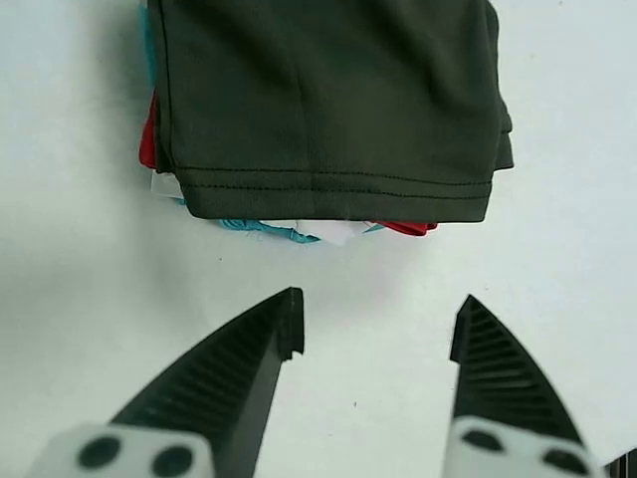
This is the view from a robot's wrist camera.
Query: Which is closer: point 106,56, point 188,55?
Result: point 188,55
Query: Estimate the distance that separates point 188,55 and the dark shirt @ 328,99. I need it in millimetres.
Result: 55 mm
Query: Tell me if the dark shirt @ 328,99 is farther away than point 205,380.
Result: yes
